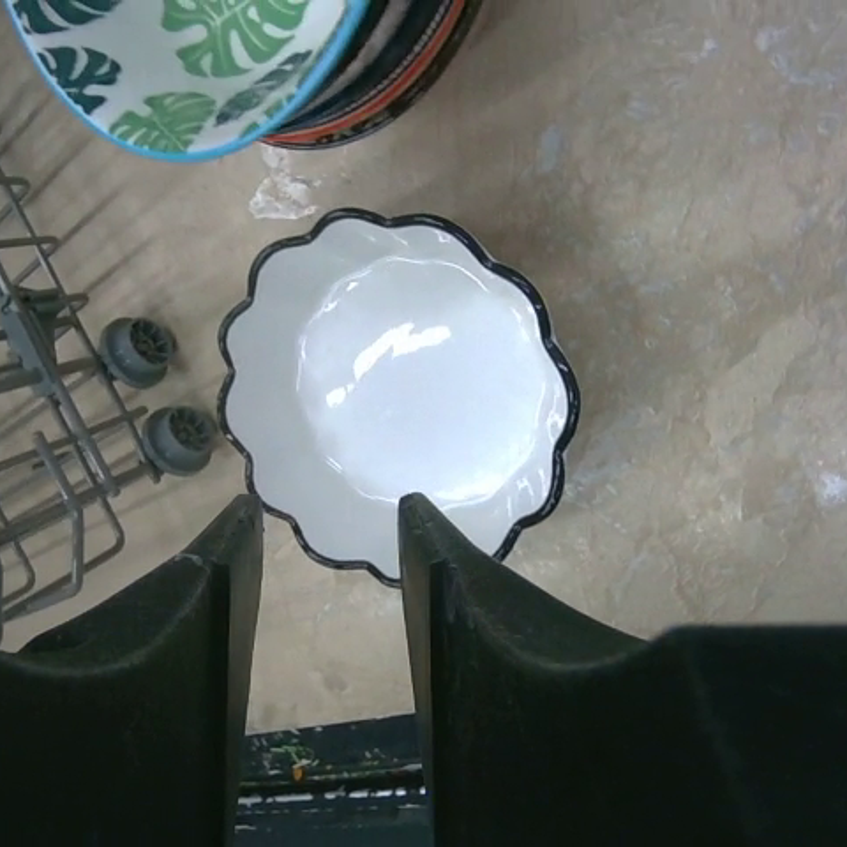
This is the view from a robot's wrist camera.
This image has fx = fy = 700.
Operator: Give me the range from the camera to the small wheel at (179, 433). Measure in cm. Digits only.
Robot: 32.8
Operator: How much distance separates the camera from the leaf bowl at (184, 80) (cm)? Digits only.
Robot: 18.3
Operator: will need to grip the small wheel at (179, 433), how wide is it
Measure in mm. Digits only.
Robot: 32
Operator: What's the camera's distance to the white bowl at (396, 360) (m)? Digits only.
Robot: 0.287
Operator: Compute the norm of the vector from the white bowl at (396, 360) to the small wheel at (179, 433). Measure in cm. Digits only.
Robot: 11.1
